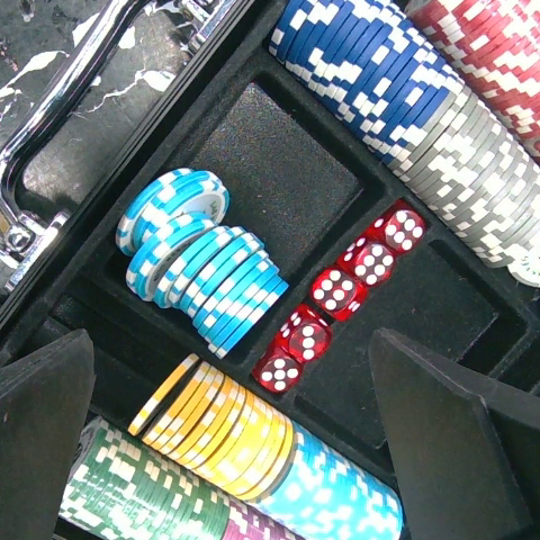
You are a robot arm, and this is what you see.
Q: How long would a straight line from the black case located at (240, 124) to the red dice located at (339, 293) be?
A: 7.8 centimeters
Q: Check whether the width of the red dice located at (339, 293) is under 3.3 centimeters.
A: yes
